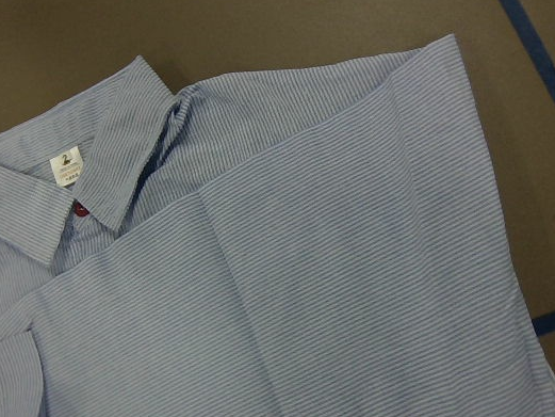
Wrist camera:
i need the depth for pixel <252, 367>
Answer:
Around 302 millimetres.
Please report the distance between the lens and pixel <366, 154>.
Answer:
Roughly 306 millimetres.
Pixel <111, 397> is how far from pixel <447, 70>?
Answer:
297 millimetres
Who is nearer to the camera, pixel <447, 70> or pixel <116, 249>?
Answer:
Pixel <447, 70> is nearer the lens.
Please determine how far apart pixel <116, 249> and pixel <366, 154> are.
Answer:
I'd say 180 millimetres.
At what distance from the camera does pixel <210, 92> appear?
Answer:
341 millimetres from the camera.
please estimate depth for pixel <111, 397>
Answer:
Roughly 324 millimetres from the viewpoint.
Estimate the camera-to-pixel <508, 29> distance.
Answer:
It's about 301 millimetres away.
